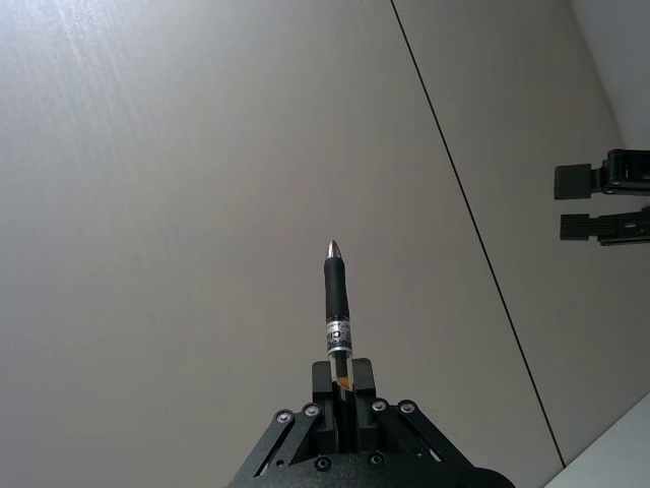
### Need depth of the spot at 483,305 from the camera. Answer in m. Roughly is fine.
0.52

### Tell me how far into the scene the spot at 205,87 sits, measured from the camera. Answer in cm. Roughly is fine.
43

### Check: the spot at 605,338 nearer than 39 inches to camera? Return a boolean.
true

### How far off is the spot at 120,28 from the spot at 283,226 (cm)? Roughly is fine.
26

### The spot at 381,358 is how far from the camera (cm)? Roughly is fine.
45

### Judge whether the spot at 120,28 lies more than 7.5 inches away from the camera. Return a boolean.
true

